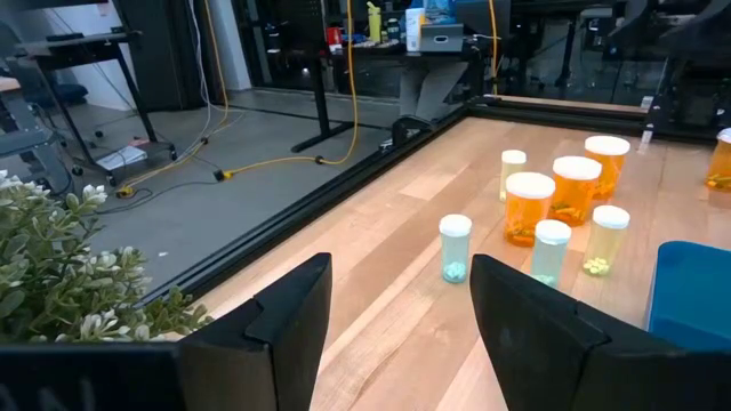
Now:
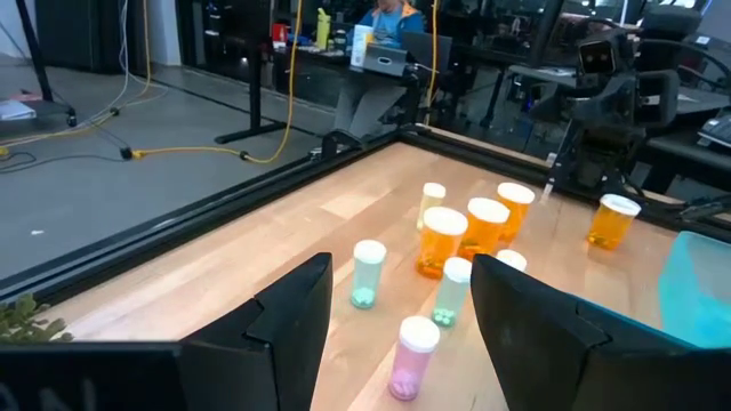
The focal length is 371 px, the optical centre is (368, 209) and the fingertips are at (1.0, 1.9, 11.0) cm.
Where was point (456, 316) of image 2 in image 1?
[556, 281]
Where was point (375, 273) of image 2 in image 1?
[463, 247]
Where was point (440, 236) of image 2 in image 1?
[526, 203]
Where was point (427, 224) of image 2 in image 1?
[510, 192]
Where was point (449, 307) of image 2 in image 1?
[546, 272]
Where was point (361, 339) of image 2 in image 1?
[457, 313]
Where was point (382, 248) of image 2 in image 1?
[467, 222]
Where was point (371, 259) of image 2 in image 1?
[458, 234]
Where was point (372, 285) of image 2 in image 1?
[462, 259]
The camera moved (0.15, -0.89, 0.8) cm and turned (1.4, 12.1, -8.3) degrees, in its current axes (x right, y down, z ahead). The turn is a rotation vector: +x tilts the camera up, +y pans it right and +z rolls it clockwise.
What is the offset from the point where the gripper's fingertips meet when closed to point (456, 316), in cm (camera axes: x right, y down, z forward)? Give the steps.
Same point in image 1: (556, 281)
Lens distortion: small
With the camera's turn undone = (556, 281) rotated by (-1.4, -12.1, 8.3) degrees = (455, 304)
Parallax in y = 304 - 316 = -12 px
Pixels from centre = 304 - 209 = 95 px
Depth = (focal length · move down - pixels from centre · move ahead) / parallax = (371 · (-0.89) - 95 · 0.8) / (-12) = (-330.19 - 76) / (-12) = -406.19 / (-12) = 33.8 cm
Right of the camera ≈ 8.0 cm
Down from the camera ≈ 9.9 cm
From the fingertips = (right, down, depth) - fingertips = (8.0, 9.9, 33.8) - (1.0, 1.9, 11.0) = (7.0, 8.0, 22.8) cm
Between the fingers? no
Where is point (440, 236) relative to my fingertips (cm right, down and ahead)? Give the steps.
Same point in image 1: (526, 203)
Lens distortion: small
With the camera's turn undone = (526, 203) rotated by (-1.4, -12.1, 8.3) degrees = (439, 228)
Parallax in y = 228 - 236 = -8 px, too small to triangulate
Depth by eye ≈ 36.4 cm
Right of the camera = (x - centre x) · depth / focal length = (440 - 368) · 36.4 / 371 = 7.1 cm
Down from the camera = (y - centre y) · depth / focal length = (236 - 209) · 36.4 / 371 = 2.6 cm
From the fingertips = (right, down, depth) - fingertips = (7.1, 2.6, 36.4) - (1.0, 1.9, 11.0) = (6.1, 0.7, 25.4) cm
Between the fingers? no
